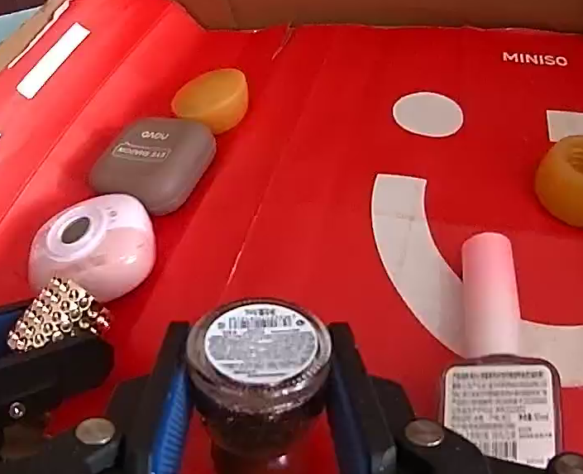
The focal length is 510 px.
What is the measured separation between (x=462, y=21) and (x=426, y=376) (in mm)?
200

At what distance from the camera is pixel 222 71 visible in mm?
238

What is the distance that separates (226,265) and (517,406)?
0.111m

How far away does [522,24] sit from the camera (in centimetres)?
23.9

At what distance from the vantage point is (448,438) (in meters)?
0.078

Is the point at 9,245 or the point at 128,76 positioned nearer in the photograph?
the point at 9,245

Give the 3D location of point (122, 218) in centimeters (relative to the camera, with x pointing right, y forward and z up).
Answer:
(-6.2, 18.0, 0.6)

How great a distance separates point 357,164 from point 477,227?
5.6cm

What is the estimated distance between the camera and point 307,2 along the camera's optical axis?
274mm

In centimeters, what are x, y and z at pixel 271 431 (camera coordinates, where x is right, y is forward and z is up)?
(-0.4, 10.0, -4.0)

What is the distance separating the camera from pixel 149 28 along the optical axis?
11.03 inches

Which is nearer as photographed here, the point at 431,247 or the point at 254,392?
the point at 254,392

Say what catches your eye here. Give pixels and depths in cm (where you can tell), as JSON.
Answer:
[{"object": "small dark glitter jar", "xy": [260, 389], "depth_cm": 9.5}, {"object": "orange ring", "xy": [580, 182]}, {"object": "pink-capped bottle", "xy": [496, 347], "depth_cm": 12.8}]

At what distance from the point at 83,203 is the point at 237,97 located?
8.6 centimetres

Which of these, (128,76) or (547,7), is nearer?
(547,7)

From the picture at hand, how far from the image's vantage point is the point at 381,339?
0.156 metres

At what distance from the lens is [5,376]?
116 millimetres

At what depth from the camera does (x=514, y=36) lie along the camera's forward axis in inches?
9.48
